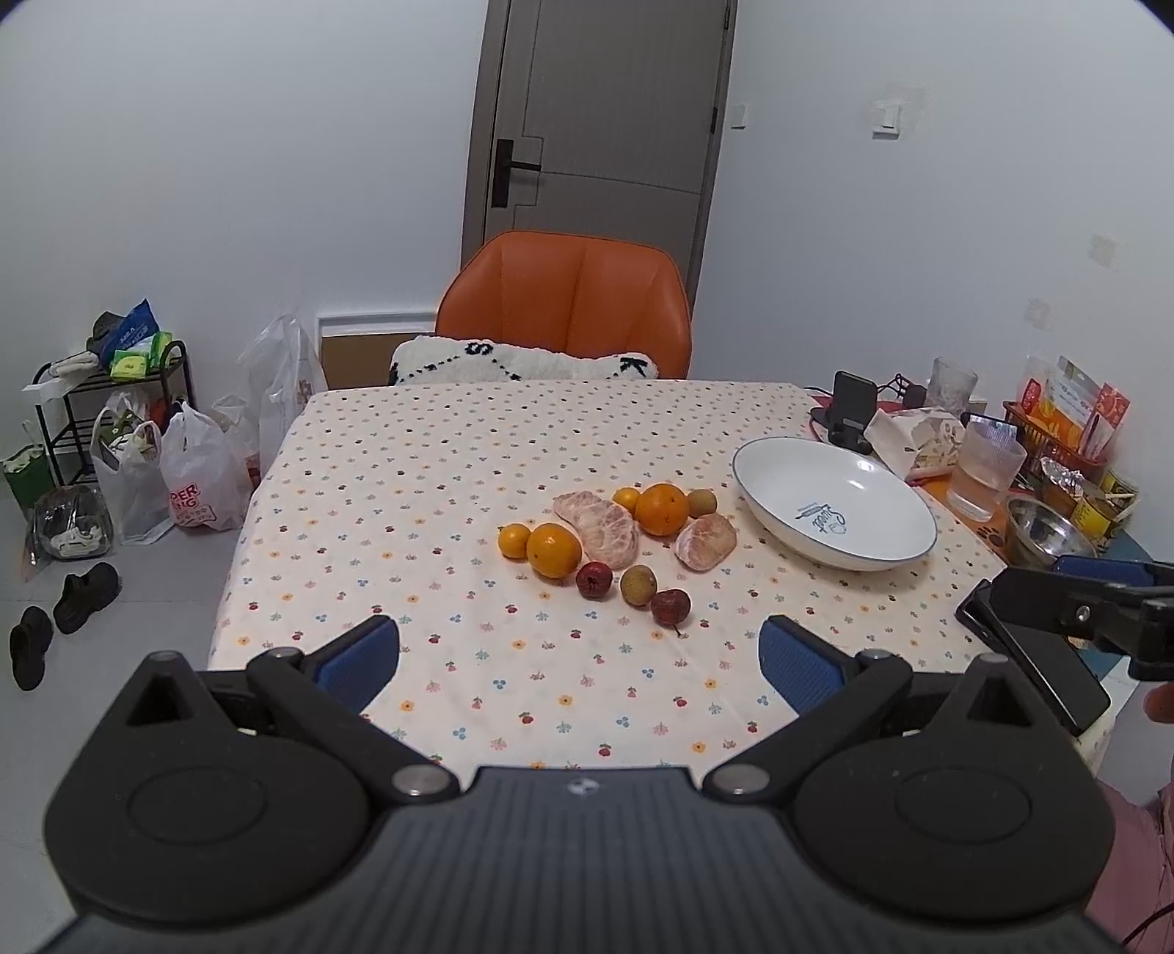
- If the robot picked up the brownish fruit at [637, 584], would it need to carry it left or right to reach the white plate at [829, 501]?
= right
- Taking the large orange at [662, 508] as the fixed target, in which direction, right or left, must the steel bowl at [1033, 544] travel within the frame?
= left
- Is the large orange at [662, 508] too wide to go between the gripper's fingers at their full opening of 2.7 cm? (Y/N)
= Y
